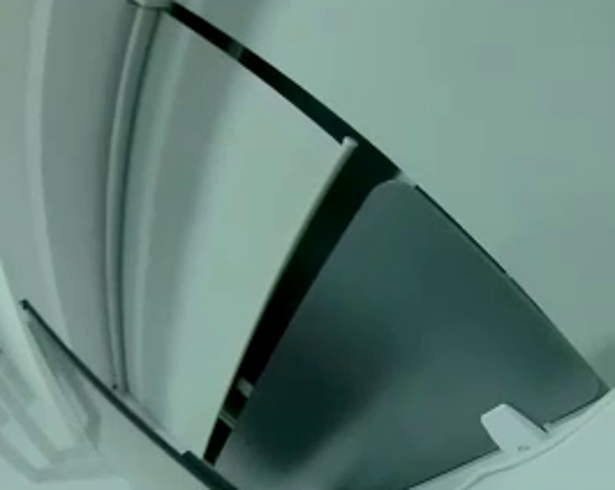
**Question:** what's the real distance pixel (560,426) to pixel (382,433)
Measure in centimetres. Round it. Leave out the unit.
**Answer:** 19

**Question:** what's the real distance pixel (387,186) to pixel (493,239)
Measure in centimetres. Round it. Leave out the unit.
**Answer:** 30

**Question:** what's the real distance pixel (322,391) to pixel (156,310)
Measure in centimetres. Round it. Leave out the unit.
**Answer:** 96

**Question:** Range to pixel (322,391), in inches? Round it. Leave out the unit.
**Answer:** 15

